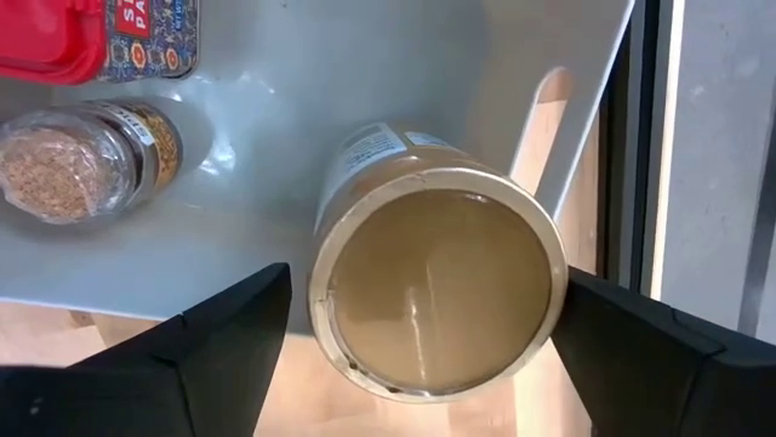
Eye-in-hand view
left/right shift for the red-lidded container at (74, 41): 84 millimeters left.
fingertips to the small spice jar at (90, 153) along approach axis: 21 millimeters.
L/R offset from the fingertips to the small spice jar at (90, 153): 100 millimeters left.
distance camera to the tan jar at (440, 273): 88 millimeters.
gripper line to the small spice jar at (90, 153), vertical (wrist cam): 32 millimeters up.
